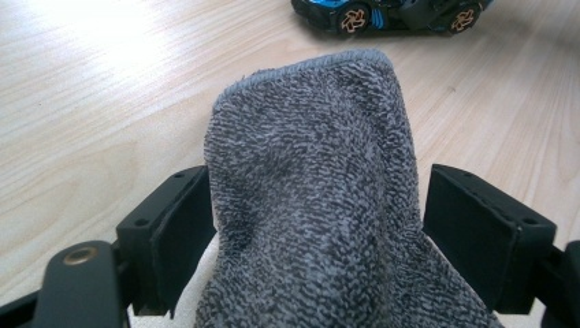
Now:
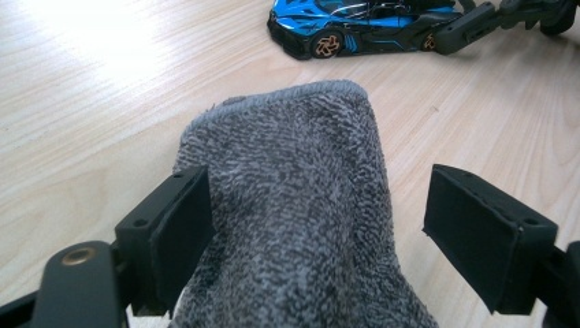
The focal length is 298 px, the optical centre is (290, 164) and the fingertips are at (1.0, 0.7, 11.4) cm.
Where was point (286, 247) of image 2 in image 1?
[326, 200]
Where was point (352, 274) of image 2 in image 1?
[385, 232]
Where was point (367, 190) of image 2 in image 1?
[396, 155]
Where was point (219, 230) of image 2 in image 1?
[253, 194]
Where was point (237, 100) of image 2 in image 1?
[267, 70]
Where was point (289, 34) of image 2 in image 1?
[314, 8]
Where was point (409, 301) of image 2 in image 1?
[438, 262]
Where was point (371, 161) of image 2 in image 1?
[400, 127]
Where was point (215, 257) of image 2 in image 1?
[248, 221]
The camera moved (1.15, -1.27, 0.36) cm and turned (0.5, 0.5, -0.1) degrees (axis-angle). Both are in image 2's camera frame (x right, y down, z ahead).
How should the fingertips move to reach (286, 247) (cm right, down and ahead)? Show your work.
Same point in image 1: (326, 200)
Lens distortion: small
With the camera's turn undone = (326, 200) rotated by (-0.5, -0.5, 0.1) degrees = (323, 203)
Disparity in y = 203 - 247 = -44 px
Pixels from centre = 203 - 164 = 39 px
Depth = (focal length * move down - pixels from centre * move ahead) / disparity = (298 * (-1.27) - 39 * 0.36) / (-44) = (-378.46 - 14.04) / (-44) = -392.5 / (-44) = 8.9 cm
Right of the camera = (x - centre x) * depth / focal length = (286 - 290) * 8.9 / 298 = -0.1 cm
Down from the camera = (y - centre y) * depth / focal length = (247 - 164) * 8.9 / 298 = 2.5 cm
From the fingertips = (right, down, depth) - fingertips = (-0.1, 2.5, 8.9) - (1.0, 0.7, 11.4) = (-1.1, 1.8, -2.5) cm
Between the fingers? maybe
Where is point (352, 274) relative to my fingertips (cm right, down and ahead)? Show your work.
Same point in image 1: (385, 232)
Lens distortion: small
With the camera's turn undone = (385, 232) rotated by (-0.5, -0.5, 0.1) degrees = (382, 235)
Disparity in y = 235 - 274 = -39 px
Pixels from centre = 235 - 164 = 71 px
Depth = (focal length * move down - pixels from centre * move ahead) / disparity = (298 * (-1.27) - 71 * 0.36) / (-39) = (-378.46 - 25.56) / (-39) = -404.02 / (-39) = 10.4 cm
Right of the camera = (x - centre x) * depth / focal length = (352 - 290) * 10.4 / 298 = 2.2 cm
Down from the camera = (y - centre y) * depth / focal length = (274 - 164) * 10.4 / 298 = 3.8 cm
From the fingertips = (right, down, depth) - fingertips = (2.2, 3.8, 10.4) - (1.0, 0.7, 11.4) = (1.2, 3.1, -1.0) cm
Between the fingers? no
